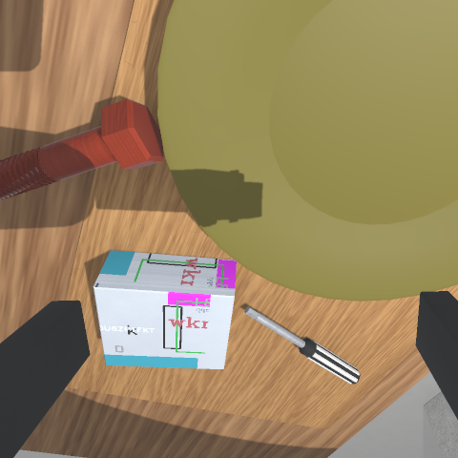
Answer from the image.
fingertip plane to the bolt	8.5 centimetres
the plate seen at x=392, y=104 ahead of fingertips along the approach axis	10.7 centimetres
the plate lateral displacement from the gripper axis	right: 7.1 centimetres
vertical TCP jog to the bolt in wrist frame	up: 3.9 centimetres
